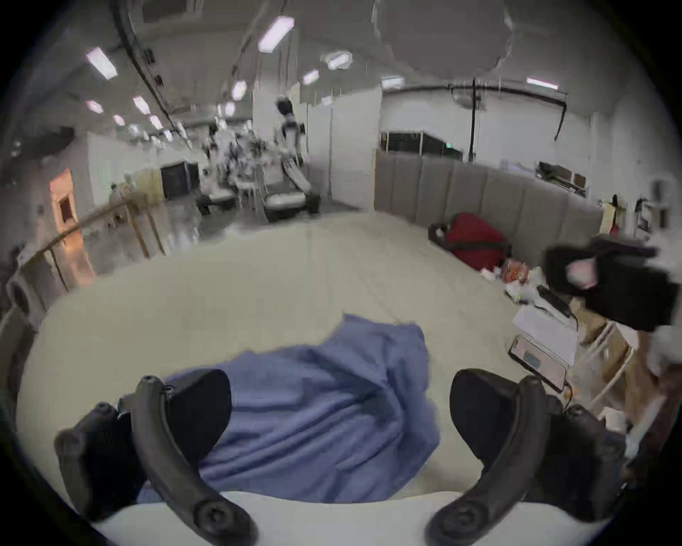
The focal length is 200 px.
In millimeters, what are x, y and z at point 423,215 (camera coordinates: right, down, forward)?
(389, -272, 877)

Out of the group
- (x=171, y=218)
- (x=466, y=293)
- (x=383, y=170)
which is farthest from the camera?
(x=171, y=218)

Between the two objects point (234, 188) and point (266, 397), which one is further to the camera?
point (234, 188)

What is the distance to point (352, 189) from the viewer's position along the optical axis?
9.389 feet

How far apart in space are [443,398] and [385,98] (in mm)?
8874

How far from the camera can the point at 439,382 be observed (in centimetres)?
27.3

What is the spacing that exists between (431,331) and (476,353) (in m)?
0.106

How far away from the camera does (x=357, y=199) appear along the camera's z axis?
285.9cm

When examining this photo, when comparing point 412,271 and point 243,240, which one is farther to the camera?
point 243,240

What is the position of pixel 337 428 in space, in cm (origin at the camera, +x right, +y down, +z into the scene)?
(-0.4, 20.1, 21.2)

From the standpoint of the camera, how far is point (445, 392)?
0.836 feet

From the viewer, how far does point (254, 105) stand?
3.764 meters

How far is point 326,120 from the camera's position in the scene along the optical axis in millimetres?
2697

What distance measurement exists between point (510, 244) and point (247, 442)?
32.45 inches

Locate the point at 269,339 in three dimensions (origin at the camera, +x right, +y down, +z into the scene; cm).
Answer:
(-13.3, 12.1, 34.5)

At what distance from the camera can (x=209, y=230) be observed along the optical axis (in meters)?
2.334

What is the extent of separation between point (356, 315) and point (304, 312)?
0.352ft

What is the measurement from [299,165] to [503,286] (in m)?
2.400

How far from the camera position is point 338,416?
225 mm

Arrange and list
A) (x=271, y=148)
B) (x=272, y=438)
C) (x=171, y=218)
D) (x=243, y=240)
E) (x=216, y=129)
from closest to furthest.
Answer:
1. (x=272, y=438)
2. (x=243, y=240)
3. (x=271, y=148)
4. (x=216, y=129)
5. (x=171, y=218)

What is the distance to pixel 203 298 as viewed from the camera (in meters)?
0.432

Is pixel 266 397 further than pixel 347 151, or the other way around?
pixel 347 151

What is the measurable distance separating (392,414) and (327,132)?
3.618m
